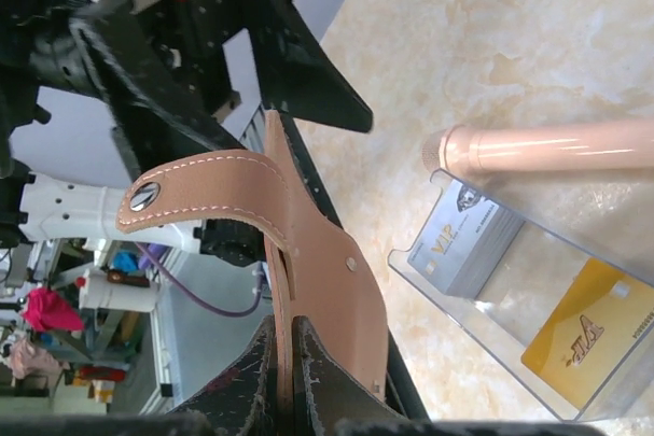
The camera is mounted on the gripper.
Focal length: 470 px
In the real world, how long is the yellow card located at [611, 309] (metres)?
around 0.084 metres
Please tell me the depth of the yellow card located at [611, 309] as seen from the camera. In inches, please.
around 11.0 inches
